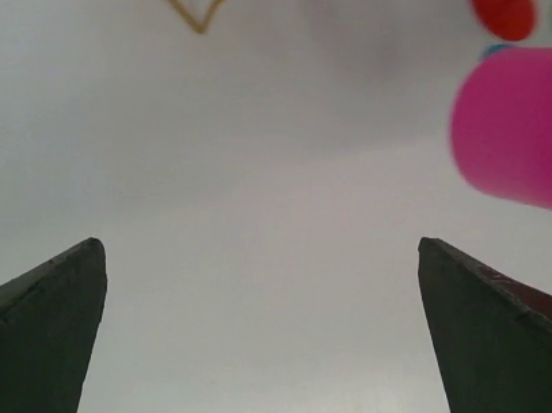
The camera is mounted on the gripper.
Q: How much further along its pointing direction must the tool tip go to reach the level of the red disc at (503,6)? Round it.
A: Only counting the approach direction, the red disc at (503,6) is forward of the fingertip plane by 0.35 metres.
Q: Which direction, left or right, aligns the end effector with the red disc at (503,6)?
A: From the hand's current position, the red disc at (503,6) is to the right.
